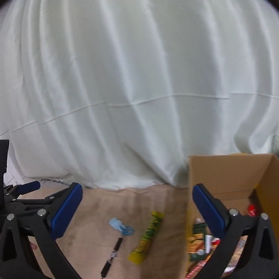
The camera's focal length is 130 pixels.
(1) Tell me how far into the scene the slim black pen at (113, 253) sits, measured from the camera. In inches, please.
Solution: ~8.7 in
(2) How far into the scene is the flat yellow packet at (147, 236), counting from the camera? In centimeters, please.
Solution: ~24.4 cm
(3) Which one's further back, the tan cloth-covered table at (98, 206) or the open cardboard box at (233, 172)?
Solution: The tan cloth-covered table
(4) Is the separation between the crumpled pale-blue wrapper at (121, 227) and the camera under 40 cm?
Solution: Yes
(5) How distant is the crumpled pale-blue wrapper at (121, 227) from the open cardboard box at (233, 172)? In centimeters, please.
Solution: ~31.7 cm
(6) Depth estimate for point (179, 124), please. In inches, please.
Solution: ~12.8 in
